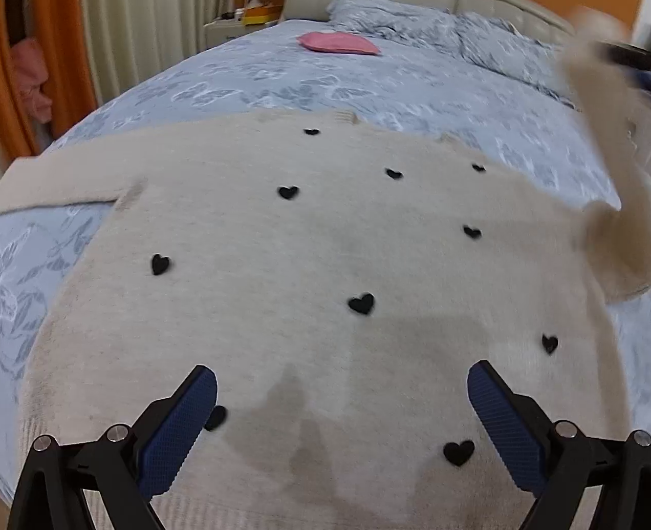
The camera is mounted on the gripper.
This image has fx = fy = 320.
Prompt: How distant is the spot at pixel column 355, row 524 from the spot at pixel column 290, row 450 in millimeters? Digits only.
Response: 63

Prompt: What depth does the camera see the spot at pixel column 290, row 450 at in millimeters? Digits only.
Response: 169

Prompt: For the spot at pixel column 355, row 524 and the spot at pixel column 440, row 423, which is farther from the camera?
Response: spot at pixel column 440, row 423

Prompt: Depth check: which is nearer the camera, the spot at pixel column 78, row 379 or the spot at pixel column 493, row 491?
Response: spot at pixel column 493, row 491

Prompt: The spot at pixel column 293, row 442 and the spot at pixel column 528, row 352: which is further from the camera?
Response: spot at pixel column 528, row 352

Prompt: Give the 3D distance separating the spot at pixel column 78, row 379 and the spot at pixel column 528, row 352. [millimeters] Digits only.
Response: 363

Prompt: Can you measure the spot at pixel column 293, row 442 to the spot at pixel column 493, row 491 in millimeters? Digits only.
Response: 141

